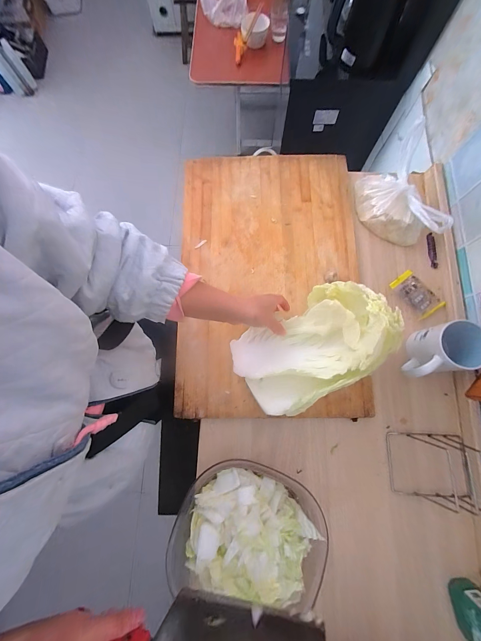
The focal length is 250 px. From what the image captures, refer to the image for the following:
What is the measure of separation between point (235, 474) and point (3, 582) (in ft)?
0.923

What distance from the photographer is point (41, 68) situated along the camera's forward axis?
5.390 feet

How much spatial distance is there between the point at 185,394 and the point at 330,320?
29.6cm

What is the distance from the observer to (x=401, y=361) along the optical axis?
1.584 feet

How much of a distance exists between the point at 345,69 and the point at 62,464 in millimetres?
998

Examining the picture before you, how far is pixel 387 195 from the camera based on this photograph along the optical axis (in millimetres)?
513

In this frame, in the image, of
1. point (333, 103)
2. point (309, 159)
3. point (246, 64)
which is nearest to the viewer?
point (309, 159)

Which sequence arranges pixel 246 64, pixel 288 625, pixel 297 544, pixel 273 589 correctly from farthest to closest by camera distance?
pixel 246 64 > pixel 297 544 > pixel 273 589 > pixel 288 625

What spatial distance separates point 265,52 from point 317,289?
3.867 feet

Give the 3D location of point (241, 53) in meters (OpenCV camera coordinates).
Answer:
(0.005, -1.039, 0.990)

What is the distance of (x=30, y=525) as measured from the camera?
17.7 cm

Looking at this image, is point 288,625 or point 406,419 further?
point 406,419

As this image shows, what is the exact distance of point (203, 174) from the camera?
0.572 meters

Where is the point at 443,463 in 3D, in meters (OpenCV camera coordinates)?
(0.358, 0.252, 0.449)

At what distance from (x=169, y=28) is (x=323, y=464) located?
7.952ft

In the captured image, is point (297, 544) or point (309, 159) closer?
point (297, 544)

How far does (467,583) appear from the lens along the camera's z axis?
0.399 m

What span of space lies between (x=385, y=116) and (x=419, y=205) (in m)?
0.475

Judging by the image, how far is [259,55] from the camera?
3.375 feet

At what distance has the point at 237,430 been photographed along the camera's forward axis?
47.8cm

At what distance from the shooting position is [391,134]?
0.766 metres

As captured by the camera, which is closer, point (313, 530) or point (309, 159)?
point (313, 530)

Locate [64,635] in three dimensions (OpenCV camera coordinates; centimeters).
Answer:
(-16.5, 29.5, 23.8)
